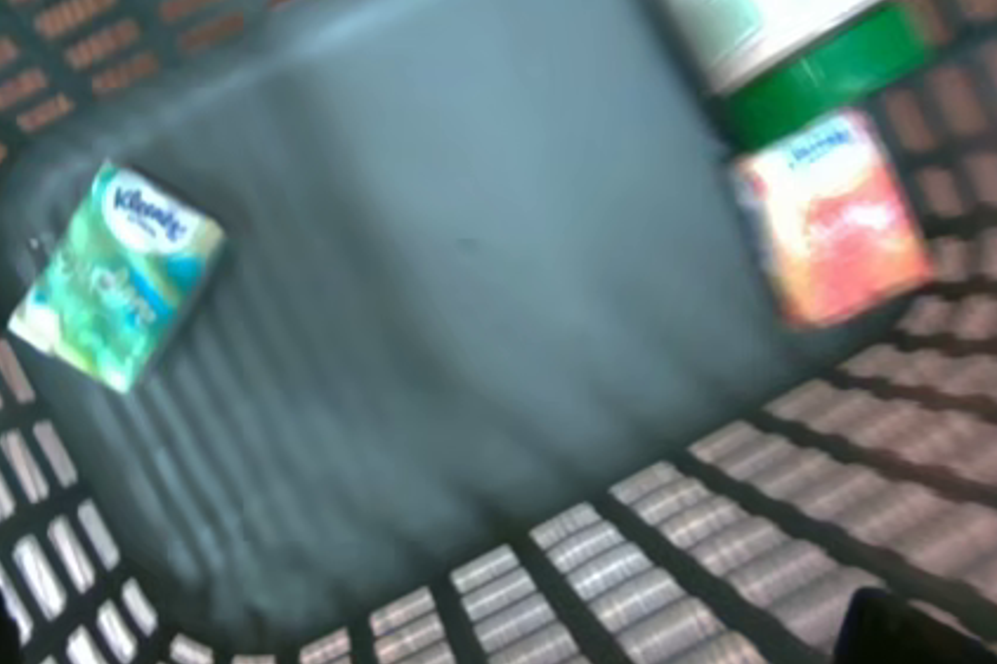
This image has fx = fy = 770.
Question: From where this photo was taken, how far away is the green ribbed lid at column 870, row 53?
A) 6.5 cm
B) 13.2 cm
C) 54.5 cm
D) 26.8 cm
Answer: D

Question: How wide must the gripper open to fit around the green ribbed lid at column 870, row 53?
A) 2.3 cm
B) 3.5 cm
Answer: A

